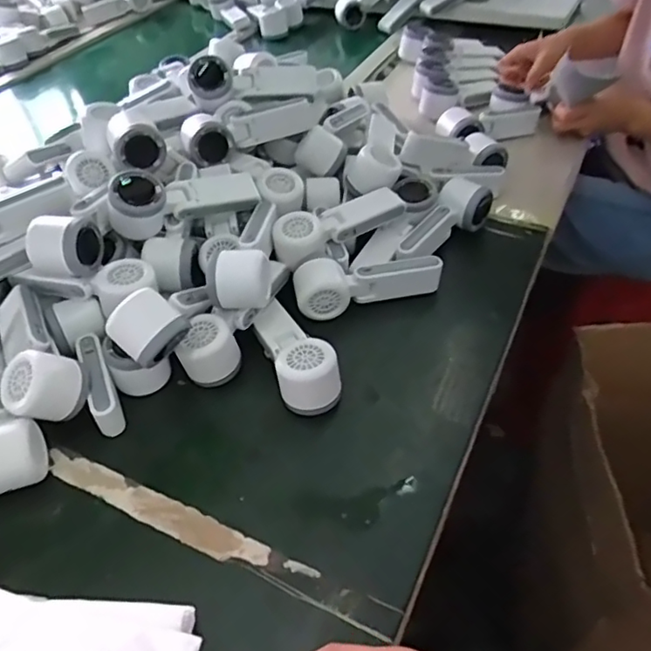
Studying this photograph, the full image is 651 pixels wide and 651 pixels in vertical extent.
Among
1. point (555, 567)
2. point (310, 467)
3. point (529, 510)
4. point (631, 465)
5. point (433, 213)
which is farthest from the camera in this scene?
point (631, 465)

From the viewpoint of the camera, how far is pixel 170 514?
0.486 m

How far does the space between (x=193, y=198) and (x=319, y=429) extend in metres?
0.292

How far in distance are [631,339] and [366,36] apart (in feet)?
2.870

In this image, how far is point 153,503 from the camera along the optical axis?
493 millimetres

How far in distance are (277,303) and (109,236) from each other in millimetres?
199

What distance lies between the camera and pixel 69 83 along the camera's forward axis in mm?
1336

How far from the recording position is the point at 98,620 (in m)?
0.388

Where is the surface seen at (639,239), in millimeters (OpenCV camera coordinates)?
(499, -137, 916)

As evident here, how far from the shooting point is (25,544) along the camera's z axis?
1.525 ft

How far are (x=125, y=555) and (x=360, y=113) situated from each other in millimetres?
632

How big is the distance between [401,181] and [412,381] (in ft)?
0.941

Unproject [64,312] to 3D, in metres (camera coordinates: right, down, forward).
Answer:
(-0.269, -0.013, 0.587)

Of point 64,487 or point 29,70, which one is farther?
point 29,70

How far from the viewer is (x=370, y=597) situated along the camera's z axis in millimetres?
435

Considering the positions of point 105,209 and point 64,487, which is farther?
point 105,209

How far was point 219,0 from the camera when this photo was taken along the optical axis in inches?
52.23

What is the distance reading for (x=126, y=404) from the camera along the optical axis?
0.570m

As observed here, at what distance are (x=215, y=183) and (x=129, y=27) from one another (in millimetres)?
997

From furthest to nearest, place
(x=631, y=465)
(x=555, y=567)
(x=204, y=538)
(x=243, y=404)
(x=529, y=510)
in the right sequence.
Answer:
(x=631, y=465), (x=529, y=510), (x=555, y=567), (x=243, y=404), (x=204, y=538)

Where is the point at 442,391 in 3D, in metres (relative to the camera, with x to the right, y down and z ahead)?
(0.117, 0.066, 0.573)

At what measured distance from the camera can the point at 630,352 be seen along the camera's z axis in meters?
0.901

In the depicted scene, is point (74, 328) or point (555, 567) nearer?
point (74, 328)
